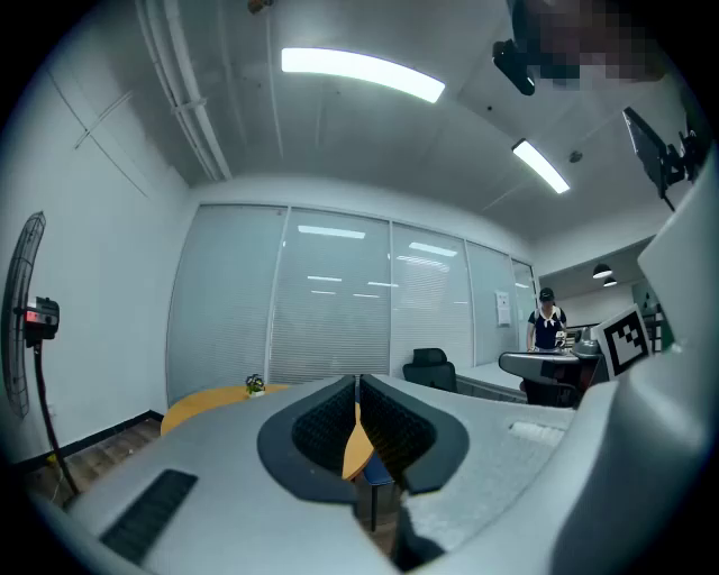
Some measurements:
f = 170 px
Question: The point at (471,231) vs the point at (413,264), which is nearer the lens? Answer in a sentence.
Answer: In the depth comparison of the point at (471,231) and the point at (413,264), the closer one is the point at (413,264).

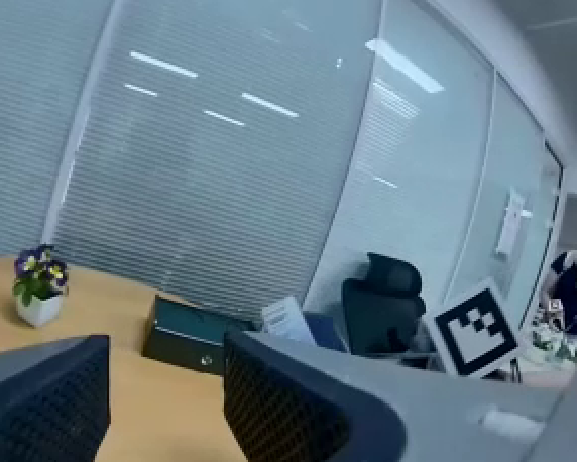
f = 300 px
Question: The point at (21,226) vs the point at (382,97), which is nearer the lens? Answer in a sentence.
Answer: In the depth comparison of the point at (21,226) and the point at (382,97), the closer one is the point at (21,226).

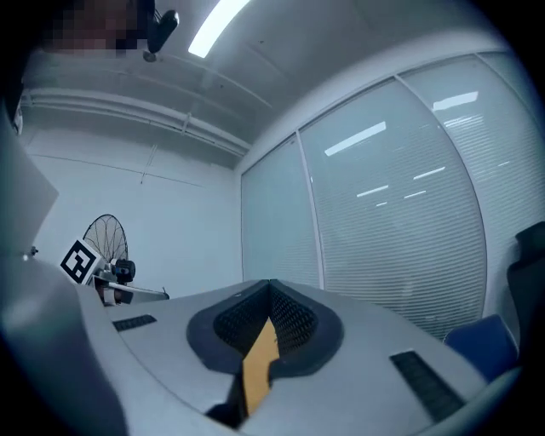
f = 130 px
Question: The point at (180,138) vs the point at (277,273), which is nearer the lens? Answer in a sentence.
Answer: In the depth comparison of the point at (180,138) and the point at (277,273), the closer one is the point at (277,273).

